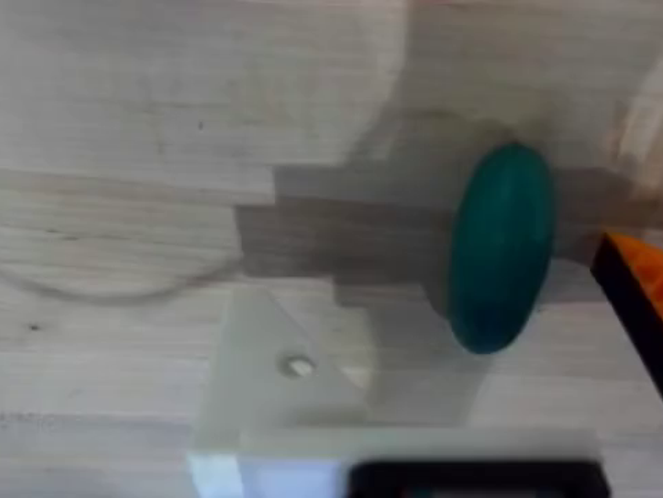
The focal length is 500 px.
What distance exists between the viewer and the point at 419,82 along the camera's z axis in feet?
0.50

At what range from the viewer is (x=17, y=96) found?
6.16 inches

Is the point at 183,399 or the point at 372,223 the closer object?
the point at 372,223

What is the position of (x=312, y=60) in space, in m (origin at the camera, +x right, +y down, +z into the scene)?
(-0.005, -0.056, 0.149)

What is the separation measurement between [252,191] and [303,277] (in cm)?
3.9

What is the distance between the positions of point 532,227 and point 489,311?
0.03 meters

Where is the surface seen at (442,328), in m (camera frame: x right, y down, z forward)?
(0.046, 0.033, 0.205)

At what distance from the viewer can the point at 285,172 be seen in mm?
168

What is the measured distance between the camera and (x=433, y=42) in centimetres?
14.7

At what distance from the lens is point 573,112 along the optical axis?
0.16 meters

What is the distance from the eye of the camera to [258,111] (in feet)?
0.52

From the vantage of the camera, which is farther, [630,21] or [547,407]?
[547,407]

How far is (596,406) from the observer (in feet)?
0.76

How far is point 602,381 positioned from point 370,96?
169mm

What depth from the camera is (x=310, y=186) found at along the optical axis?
171 millimetres

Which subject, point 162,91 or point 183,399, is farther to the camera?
point 183,399

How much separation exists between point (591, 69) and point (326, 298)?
0.12m

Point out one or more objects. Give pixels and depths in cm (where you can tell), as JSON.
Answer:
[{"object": "dark green vegetable", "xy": [502, 246], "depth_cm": 14.6}, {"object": "bare white holder", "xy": [274, 403]}]
